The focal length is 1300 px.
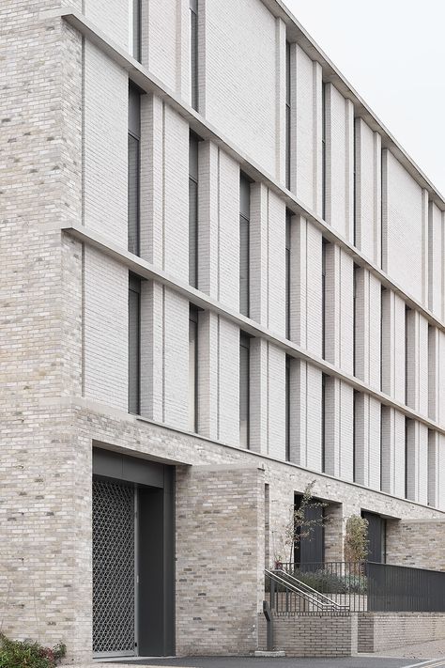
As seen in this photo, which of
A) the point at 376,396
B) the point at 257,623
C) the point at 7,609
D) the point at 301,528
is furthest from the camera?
the point at 376,396

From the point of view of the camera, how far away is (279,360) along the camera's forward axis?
36625mm

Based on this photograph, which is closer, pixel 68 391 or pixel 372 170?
pixel 68 391

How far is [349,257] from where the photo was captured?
142ft

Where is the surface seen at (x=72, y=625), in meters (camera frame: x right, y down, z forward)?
(-2.69, 5.24, 23.36)

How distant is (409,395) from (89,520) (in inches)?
1068

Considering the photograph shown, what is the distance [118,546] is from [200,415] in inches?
180

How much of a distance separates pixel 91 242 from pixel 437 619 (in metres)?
16.6

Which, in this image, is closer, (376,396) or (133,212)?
(133,212)

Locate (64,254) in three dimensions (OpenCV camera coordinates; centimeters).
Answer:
(-307, -155, 2520)

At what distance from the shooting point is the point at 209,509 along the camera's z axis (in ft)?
97.0

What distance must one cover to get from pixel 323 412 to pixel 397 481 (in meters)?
7.89

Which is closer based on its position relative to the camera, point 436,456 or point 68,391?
point 68,391

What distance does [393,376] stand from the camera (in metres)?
47.3

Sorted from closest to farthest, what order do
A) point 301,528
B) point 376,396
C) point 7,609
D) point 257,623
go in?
point 7,609 < point 257,623 < point 301,528 < point 376,396

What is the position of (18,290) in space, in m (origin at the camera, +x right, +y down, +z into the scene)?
(-3.99, -0.84, 25.34)

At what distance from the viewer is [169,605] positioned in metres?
29.2

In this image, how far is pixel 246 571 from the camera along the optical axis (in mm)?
28859

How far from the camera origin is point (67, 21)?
2609cm

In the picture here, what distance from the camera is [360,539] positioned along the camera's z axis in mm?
39781

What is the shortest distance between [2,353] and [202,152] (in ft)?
32.0

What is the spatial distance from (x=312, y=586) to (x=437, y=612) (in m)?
8.93

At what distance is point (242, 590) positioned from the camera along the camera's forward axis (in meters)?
28.9
